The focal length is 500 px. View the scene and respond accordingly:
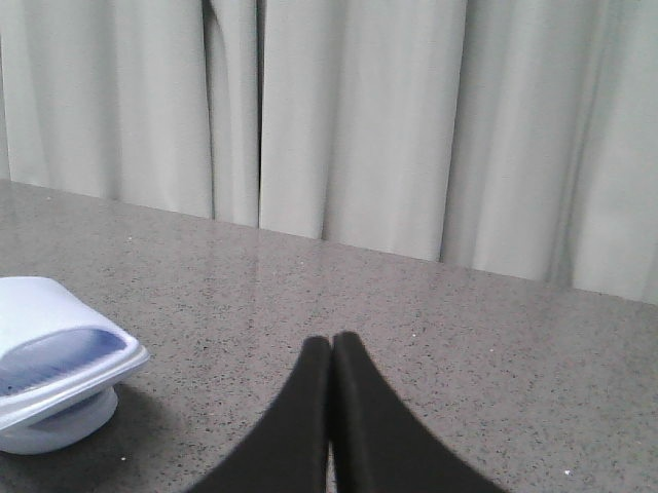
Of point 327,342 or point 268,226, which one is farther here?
point 268,226

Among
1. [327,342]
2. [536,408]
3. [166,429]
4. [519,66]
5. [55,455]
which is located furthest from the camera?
[519,66]

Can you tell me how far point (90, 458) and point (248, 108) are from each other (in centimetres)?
49.1

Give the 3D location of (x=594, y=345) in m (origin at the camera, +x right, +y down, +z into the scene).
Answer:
(0.266, 0.112, 0.516)

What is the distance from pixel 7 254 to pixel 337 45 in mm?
475

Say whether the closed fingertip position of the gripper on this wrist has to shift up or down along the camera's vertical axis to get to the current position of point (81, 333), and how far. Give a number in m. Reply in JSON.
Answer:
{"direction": "down", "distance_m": 0.029}

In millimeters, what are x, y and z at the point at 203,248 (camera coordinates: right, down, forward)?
(-169, 16, 656)

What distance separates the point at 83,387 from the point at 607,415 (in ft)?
1.272

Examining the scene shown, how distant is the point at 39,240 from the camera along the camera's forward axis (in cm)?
62.8

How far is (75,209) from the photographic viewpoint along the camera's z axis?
74.8cm

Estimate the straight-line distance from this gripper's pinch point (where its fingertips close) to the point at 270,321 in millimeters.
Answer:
390

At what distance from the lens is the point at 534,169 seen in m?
0.624

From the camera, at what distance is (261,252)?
26.17 inches

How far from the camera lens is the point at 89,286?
532 millimetres

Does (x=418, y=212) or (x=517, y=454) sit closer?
(x=517, y=454)

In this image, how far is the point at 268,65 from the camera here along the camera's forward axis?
26.27 inches

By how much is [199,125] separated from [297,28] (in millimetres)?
200

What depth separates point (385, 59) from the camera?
65.3cm

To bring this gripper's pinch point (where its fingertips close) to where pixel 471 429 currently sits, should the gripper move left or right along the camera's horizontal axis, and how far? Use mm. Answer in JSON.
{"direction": "right", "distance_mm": 103}

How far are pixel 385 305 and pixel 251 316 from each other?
0.148 m

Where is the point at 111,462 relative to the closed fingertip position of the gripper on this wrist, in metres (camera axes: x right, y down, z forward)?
(-0.140, 0.111, 0.202)

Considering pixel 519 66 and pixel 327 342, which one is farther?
pixel 519 66

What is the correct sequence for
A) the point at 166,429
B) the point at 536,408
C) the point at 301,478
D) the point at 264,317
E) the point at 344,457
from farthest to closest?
the point at 264,317 → the point at 536,408 → the point at 166,429 → the point at 344,457 → the point at 301,478

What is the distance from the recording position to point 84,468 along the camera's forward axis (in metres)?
0.313

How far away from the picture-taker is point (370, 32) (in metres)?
0.654

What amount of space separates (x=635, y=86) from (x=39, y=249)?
0.716 metres

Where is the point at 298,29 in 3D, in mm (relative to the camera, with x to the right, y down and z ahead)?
(-44, -264, 646)
